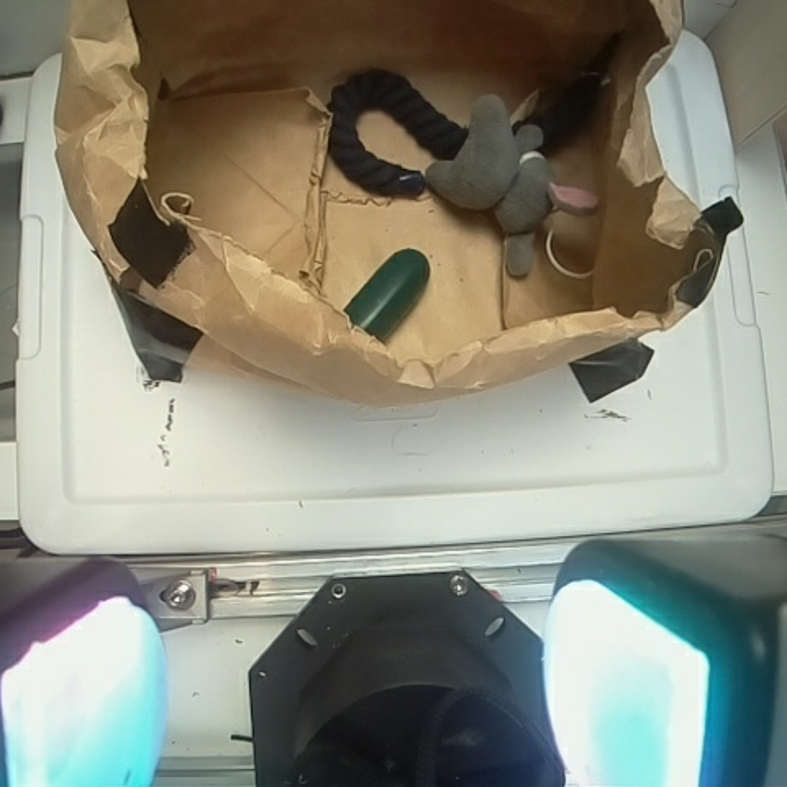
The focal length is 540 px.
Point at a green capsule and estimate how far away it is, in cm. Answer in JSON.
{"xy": [389, 294], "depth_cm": 27.6}
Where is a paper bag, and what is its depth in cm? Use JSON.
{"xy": [325, 353], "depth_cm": 16.4}
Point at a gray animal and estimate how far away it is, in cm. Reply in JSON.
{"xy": [497, 172], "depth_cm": 25.8}
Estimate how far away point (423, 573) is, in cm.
27.6
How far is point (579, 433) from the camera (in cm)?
28.4
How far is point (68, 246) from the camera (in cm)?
30.3
